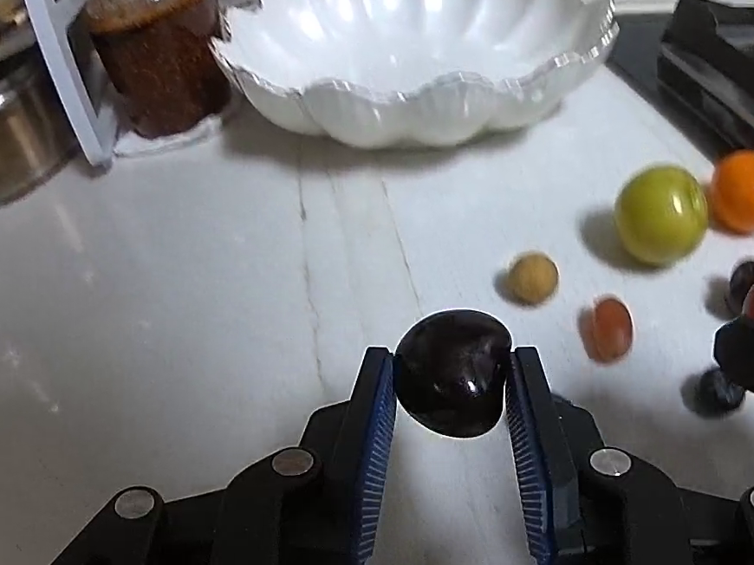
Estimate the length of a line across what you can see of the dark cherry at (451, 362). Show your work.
Actual size ≈ 2.9 cm
Edge pixels: (442, 434), (459, 310)
Size in pixels = √((459 − 442)² + (434 − 310)²) = 125 px
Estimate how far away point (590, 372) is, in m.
0.212
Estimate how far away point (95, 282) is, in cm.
25.7
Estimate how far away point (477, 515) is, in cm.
17.0
